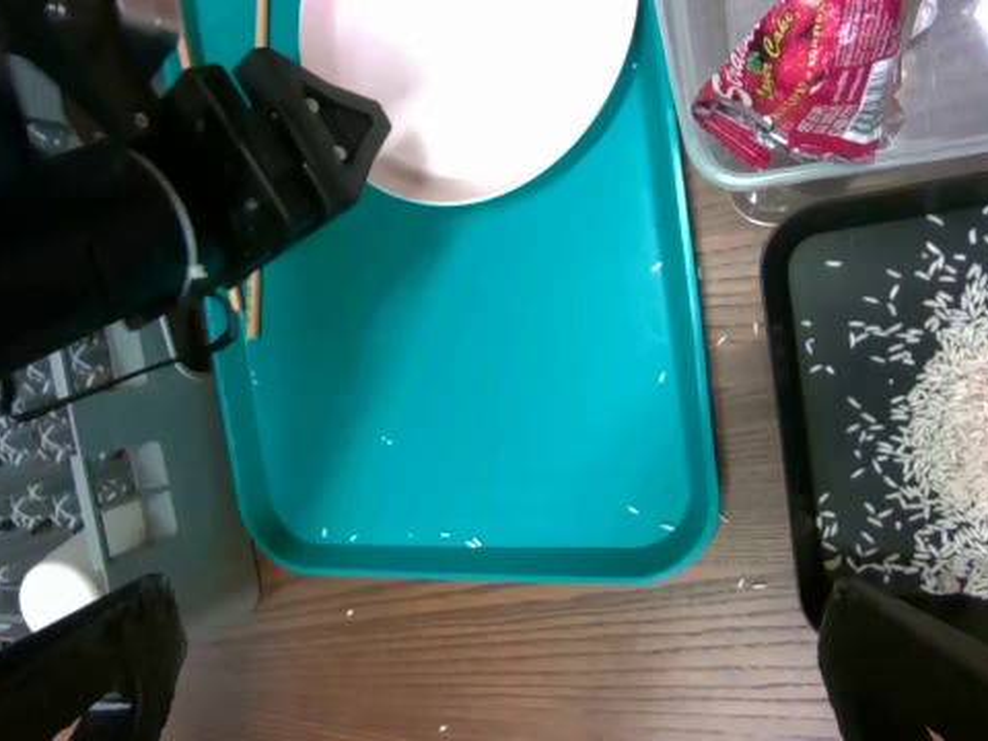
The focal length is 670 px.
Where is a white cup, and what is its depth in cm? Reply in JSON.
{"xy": [54, 593], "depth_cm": 37.5}
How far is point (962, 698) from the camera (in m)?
0.067
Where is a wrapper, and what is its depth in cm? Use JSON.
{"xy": [814, 64], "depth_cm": 21.9}
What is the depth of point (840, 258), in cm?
28.9
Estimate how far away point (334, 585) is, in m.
0.434
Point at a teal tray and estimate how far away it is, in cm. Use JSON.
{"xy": [466, 414], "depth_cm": 37.5}
